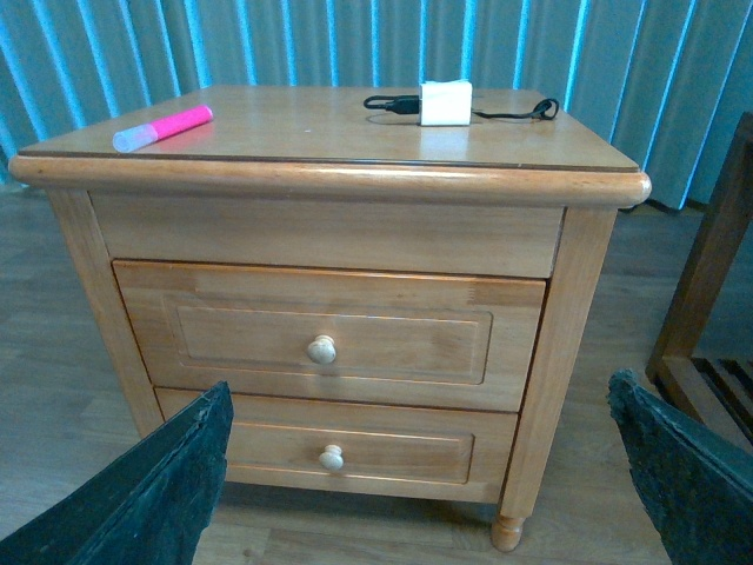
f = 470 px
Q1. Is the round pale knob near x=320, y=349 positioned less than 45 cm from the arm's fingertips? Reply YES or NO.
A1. YES

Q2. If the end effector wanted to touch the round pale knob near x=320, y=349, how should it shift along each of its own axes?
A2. 5.9 cm to the left; 18.8 cm down; 26.1 cm forward

